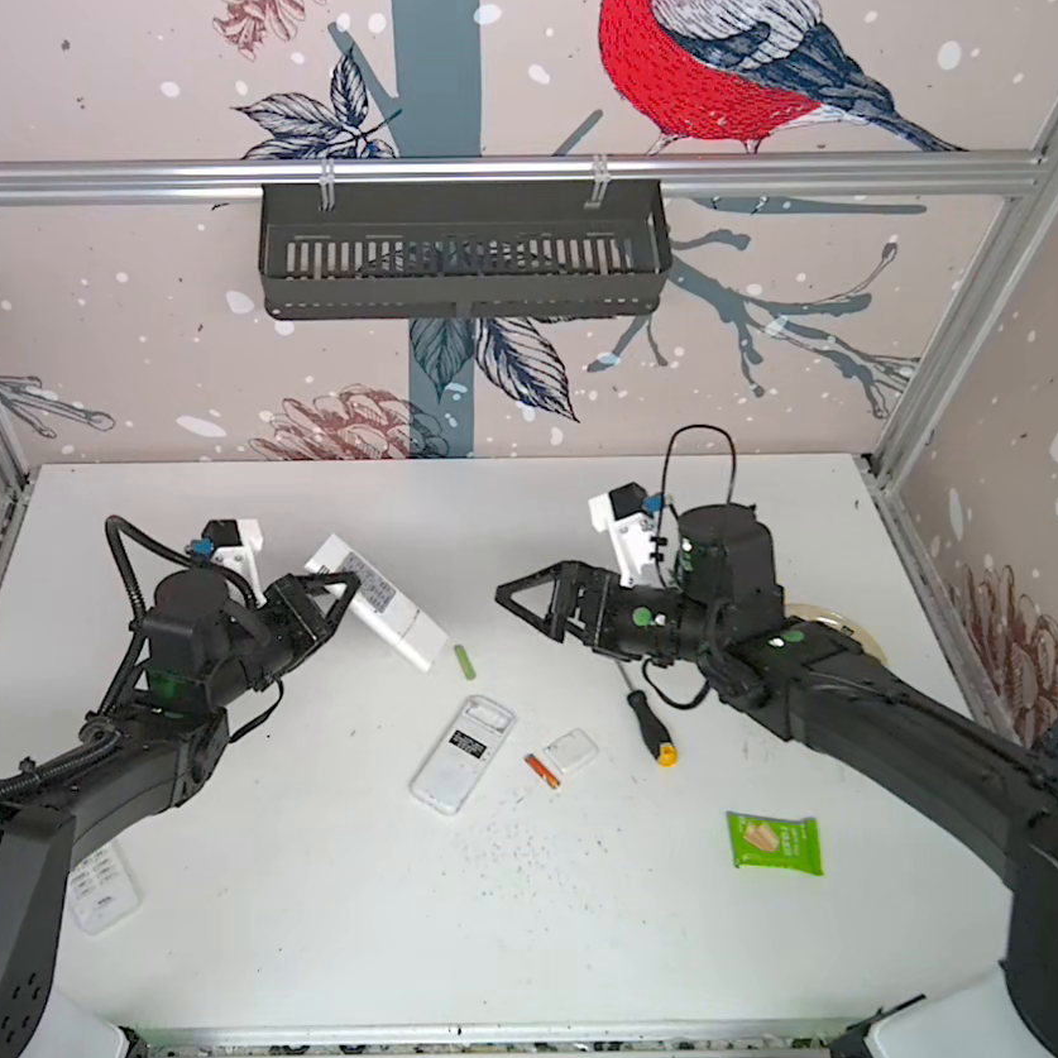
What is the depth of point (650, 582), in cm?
77.4
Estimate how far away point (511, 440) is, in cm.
123.6
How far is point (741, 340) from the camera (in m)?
1.136
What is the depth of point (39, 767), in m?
0.529
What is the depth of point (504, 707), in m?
0.991
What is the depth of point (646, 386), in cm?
118.5
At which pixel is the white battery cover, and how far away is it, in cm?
(573, 748), 96.0 cm
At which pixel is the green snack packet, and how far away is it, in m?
(756, 842), 0.889 m
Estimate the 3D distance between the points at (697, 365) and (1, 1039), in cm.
102.0
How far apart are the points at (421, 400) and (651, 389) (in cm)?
29.8
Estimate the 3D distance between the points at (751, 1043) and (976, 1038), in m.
0.297
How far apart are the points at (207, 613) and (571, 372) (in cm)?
65.9
